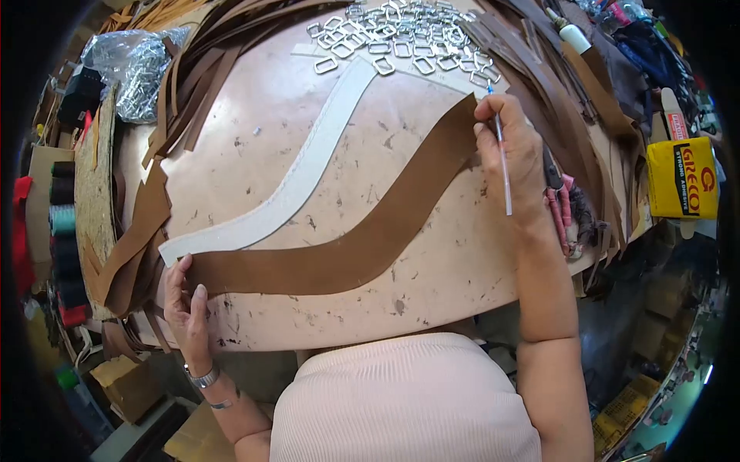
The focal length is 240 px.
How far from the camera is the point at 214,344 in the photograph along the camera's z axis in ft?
0.74

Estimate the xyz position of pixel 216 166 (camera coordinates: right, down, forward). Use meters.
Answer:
(-0.179, -0.076, 0.216)

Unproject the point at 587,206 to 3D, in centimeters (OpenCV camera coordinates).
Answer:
(27.6, -3.6, 21.2)

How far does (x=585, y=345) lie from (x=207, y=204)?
2.14 metres

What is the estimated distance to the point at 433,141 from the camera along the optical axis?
0.696 feet

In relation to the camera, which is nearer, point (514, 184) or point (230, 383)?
point (514, 184)

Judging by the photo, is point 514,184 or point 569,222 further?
point 569,222

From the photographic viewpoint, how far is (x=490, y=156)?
6.65 inches

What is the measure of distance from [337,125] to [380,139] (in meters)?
0.04

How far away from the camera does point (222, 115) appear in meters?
0.21

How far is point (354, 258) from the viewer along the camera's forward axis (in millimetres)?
228

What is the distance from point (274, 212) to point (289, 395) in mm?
200

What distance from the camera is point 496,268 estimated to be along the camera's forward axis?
23.3cm

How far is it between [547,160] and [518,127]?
0.12 metres

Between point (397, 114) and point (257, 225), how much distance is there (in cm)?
18.1

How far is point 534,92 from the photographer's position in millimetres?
205

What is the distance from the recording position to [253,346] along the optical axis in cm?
22.9

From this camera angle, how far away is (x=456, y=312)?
0.23 metres

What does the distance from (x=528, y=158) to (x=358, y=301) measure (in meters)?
0.20

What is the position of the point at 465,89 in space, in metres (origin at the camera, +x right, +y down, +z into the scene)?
(0.100, -0.161, 0.214)
